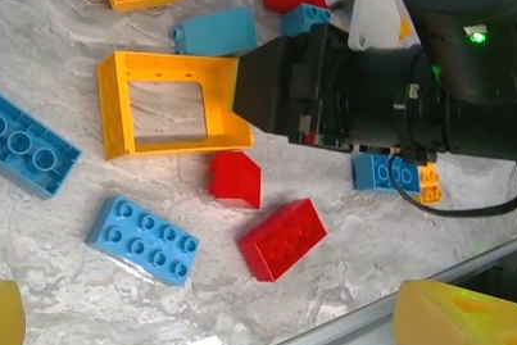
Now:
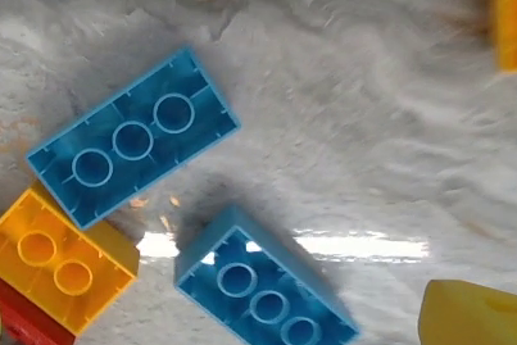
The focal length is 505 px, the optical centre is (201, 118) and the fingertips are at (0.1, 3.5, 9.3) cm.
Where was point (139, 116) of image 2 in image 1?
out of view
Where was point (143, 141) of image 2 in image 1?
out of view
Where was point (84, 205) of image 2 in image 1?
out of view
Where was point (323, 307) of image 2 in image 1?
[57, 139]
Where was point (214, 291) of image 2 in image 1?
out of view
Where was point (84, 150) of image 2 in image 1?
out of view
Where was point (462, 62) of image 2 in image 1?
[100, 15]
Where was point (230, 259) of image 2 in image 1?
out of view
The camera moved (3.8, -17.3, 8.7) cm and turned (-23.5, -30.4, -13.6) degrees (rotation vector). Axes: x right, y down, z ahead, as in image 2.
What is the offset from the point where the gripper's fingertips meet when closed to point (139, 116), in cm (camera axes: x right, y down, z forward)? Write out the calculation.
In image 1: out of view, so can't triangulate
Estimated depth ≈ 16.4 cm
Right of the camera = (x − centre x) × depth / focal length = (139 − 201) × 16.4 / 505 = -2.0 cm
Down from the camera = (y − centre y) × depth / focal length = (116 − 118) × 16.4 / 505 = -0.1 cm
From the fingertips = (right, down, depth) − fingertips = (-2.0, -0.1, 16.4) − (0.1, 3.5, 9.3) = (-2.1, -3.6, 7.1) cm
Is that point where the fingertips would close? no
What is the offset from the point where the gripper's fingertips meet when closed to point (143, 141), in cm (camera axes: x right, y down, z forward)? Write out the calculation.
In image 1: out of view, so can't triangulate
Estimated depth ≈ 16.5 cm
Right of the camera = (x − centre x) × depth / focal length = (143 − 201) × 16.5 / 505 = -1.9 cm
Down from the camera = (y − centre y) × depth / focal length = (141 − 118) × 16.5 / 505 = 0.8 cm
From the fingertips = (right, down, depth) − fingertips = (-1.9, 0.8, 16.5) − (0.1, 3.5, 9.3) = (-2.0, -2.7, 7.2) cm
Is that point where the fingertips would close? no
